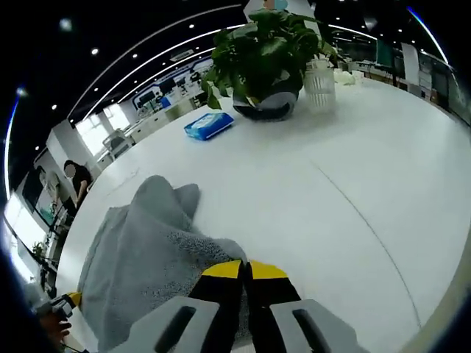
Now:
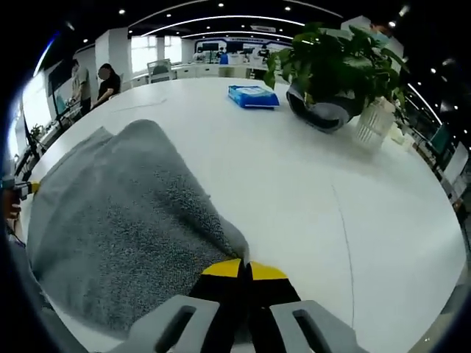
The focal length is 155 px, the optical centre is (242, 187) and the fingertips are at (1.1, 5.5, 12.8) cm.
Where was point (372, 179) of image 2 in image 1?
[347, 133]
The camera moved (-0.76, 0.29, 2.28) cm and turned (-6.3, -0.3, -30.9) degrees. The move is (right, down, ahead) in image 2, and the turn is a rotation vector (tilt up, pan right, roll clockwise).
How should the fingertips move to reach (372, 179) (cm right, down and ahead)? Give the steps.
Same point in image 1: (347, 133)
Lens distortion: too large to triangulate
Depth ≈ 22.0 cm
Right of the camera ≈ 25.1 cm
Down from the camera ≈ -1.7 cm
Offset = (right, down, depth) − fingertips = (25.1, -1.7, 22.0) − (1.1, 5.5, 12.8) = (24.0, -7.2, 9.2) cm
Is that point where the fingertips would close? no
